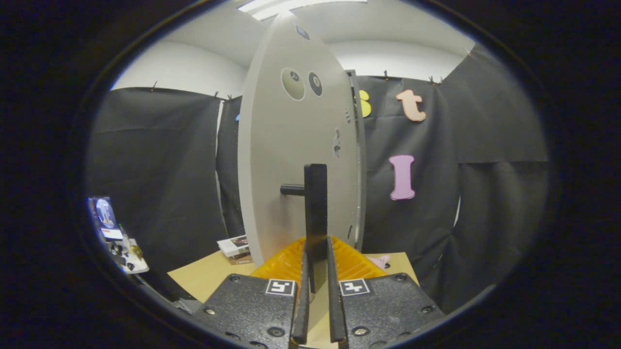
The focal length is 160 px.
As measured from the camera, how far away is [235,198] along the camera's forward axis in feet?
2.83

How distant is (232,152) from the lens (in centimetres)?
86.3

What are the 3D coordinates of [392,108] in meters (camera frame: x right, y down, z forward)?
(0.432, -0.429, 0.712)

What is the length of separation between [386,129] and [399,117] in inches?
4.78

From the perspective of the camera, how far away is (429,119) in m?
0.64

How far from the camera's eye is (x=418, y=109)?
25.94 inches

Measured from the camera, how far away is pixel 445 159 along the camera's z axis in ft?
2.05

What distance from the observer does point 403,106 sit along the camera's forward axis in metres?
0.69

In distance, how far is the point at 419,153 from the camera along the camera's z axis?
681mm

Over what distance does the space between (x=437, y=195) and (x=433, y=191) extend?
0.04 meters

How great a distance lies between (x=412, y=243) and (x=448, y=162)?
0.56 meters

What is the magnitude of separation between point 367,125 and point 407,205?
0.54 meters

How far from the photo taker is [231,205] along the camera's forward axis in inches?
34.39

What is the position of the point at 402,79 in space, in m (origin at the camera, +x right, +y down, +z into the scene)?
(0.550, -0.696, 0.663)

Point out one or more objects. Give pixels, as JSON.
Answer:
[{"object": "tan tabletop", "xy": [208, 278]}, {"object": "small screen", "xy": [104, 215]}]
